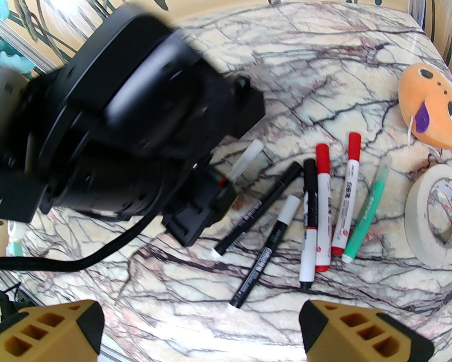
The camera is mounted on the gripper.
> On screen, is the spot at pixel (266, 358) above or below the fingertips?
Below.
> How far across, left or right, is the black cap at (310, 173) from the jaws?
Right 11.8 cm.
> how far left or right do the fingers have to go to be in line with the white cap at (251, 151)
Right 5.6 cm.
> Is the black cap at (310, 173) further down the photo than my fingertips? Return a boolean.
False.
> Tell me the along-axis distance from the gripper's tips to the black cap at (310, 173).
16.9 cm.
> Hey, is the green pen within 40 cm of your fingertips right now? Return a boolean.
True
